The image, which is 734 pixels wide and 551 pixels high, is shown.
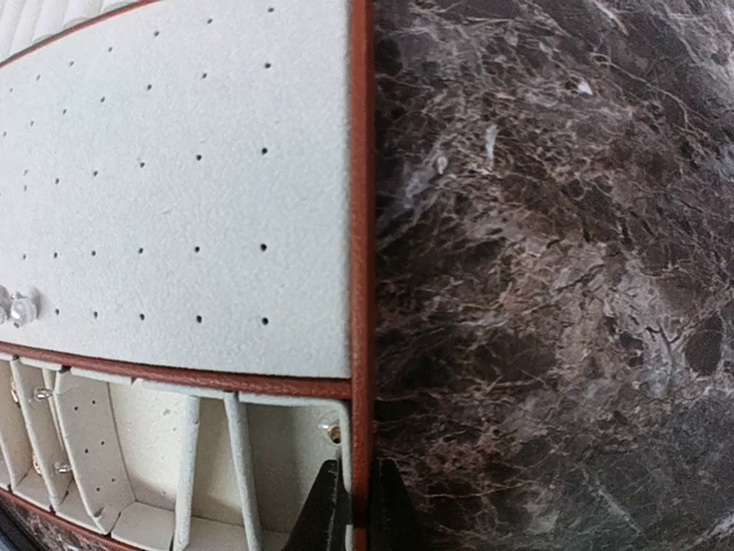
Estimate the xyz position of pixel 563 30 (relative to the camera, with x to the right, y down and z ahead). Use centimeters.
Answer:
(5.5, -6.6, 8.1)

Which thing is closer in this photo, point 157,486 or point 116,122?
point 116,122

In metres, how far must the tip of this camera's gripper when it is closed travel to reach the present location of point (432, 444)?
0.021

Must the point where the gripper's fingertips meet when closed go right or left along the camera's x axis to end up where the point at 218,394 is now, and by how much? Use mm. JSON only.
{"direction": "left", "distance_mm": 28}

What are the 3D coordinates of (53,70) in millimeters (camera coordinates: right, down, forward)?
(-80, -55, 73)

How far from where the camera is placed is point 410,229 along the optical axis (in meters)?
0.092

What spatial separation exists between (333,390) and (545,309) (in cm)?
5.4

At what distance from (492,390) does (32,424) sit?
134 mm

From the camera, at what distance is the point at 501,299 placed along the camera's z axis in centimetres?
8.9

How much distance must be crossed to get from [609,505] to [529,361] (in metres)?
0.057

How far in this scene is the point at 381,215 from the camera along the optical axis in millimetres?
92

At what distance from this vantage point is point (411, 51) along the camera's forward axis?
89mm

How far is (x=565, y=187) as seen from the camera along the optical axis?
0.084m

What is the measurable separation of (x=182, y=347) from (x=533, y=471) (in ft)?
0.304

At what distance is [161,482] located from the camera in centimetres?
10.0

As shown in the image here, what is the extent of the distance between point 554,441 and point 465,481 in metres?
0.026

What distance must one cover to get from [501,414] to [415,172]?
64mm

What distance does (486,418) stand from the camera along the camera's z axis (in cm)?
9.1

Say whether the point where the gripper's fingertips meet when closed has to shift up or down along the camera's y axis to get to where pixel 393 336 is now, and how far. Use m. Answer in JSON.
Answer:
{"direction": "up", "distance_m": 0.037}

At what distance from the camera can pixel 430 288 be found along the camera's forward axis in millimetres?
92

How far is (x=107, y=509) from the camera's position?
0.094 metres

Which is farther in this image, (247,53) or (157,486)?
(157,486)

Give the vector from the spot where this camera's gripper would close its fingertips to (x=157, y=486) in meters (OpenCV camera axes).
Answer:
(-0.062, 0.013, 0.007)

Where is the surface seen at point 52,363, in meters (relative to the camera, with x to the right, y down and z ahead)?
(-0.078, 0.022, 0.079)

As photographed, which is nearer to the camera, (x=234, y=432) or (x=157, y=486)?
(x=234, y=432)
